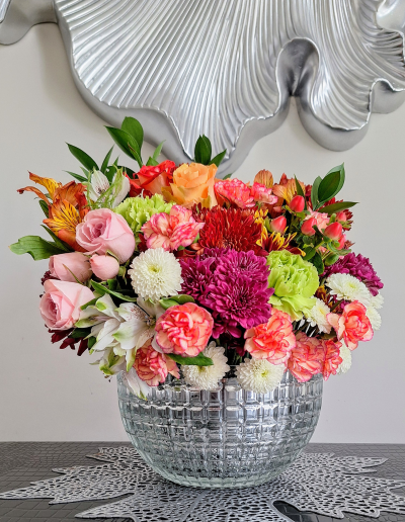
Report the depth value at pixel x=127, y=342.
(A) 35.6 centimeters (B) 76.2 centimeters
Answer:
B
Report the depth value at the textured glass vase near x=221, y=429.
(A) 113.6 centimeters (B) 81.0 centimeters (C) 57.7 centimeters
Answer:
B
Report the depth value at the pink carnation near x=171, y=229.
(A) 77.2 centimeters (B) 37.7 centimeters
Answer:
A
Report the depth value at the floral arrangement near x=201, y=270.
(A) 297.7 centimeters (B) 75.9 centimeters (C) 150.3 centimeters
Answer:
B
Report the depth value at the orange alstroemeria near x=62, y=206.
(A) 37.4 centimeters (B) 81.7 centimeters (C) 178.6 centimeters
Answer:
B
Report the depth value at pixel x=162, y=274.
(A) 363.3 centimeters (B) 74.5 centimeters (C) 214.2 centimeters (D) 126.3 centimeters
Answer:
B
